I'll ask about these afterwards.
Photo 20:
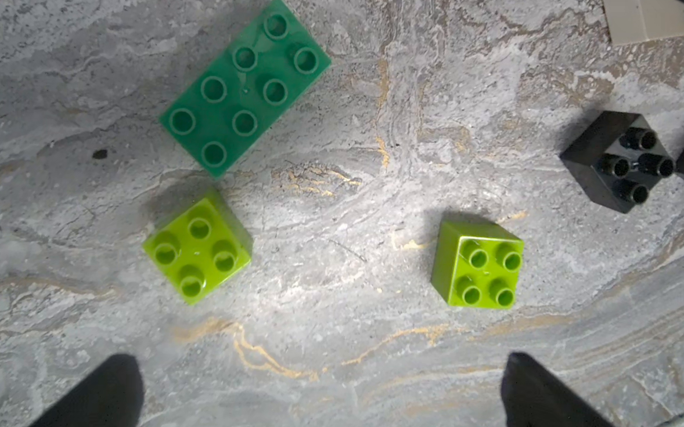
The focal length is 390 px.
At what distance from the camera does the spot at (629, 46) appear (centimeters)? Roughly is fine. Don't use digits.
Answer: Eighteen centimetres.
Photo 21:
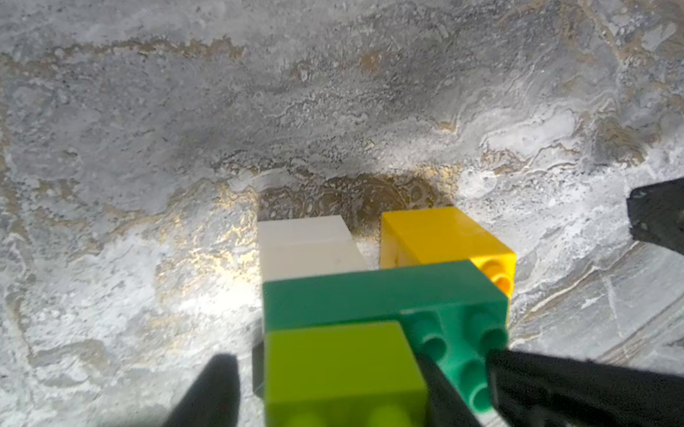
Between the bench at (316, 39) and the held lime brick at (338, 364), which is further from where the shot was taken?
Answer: The bench.
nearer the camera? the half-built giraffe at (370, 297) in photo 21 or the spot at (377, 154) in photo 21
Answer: The half-built giraffe at (370, 297) in photo 21.
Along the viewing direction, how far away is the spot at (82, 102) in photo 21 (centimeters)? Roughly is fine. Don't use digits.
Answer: Eleven centimetres.
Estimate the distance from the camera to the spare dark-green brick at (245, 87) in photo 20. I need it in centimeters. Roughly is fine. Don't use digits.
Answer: Fourteen centimetres.
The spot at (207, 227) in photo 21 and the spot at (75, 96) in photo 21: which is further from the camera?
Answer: The spot at (207, 227) in photo 21.
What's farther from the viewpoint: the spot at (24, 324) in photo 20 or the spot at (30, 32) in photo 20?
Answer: The spot at (24, 324) in photo 20.
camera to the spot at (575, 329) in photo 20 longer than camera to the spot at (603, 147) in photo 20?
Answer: Yes.
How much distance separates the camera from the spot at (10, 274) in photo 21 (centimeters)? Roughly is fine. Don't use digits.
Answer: Thirteen centimetres.
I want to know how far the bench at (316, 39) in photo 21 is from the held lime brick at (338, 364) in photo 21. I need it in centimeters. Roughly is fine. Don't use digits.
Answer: Nine centimetres.
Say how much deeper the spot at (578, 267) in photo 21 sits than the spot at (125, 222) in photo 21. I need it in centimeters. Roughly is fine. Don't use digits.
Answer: Five centimetres.
